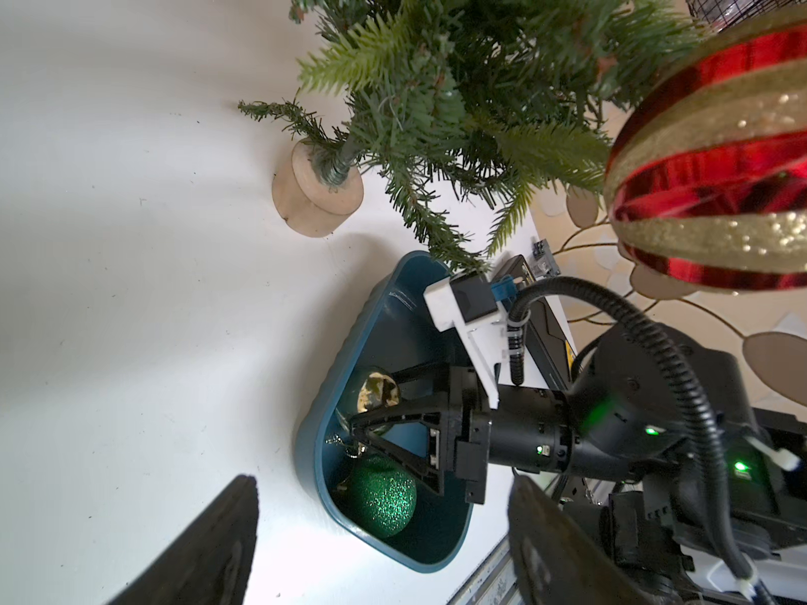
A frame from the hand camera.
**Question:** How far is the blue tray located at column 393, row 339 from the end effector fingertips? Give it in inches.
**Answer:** 11.0

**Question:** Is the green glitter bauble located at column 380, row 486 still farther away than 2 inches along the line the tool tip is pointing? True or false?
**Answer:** True

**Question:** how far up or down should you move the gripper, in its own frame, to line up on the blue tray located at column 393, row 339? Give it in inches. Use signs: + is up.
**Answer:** -4.5

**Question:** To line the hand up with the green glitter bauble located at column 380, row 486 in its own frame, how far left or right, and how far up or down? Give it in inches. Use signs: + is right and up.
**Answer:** -0.1, -5.9

